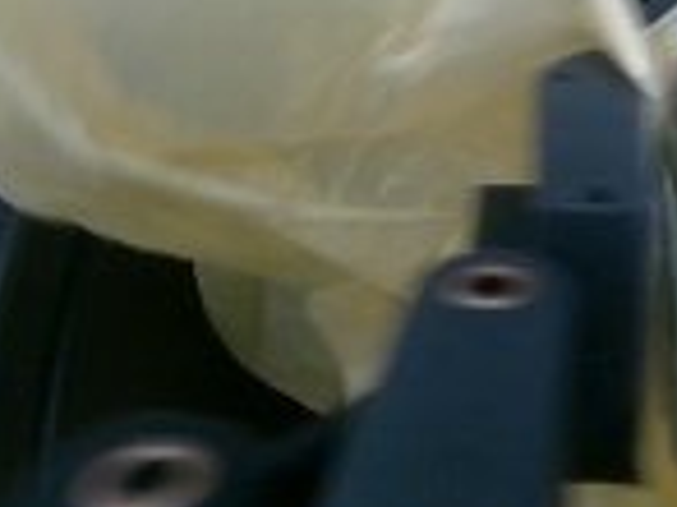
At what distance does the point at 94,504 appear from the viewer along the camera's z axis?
2.66 inches

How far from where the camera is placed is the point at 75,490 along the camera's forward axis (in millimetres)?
69

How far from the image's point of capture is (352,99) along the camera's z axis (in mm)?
131

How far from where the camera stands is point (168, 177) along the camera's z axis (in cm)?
14.4

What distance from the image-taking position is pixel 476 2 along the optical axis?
12.2 cm

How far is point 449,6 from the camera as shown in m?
0.124

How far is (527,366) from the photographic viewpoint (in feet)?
0.222

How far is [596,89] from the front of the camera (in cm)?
10.3

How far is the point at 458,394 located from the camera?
67mm
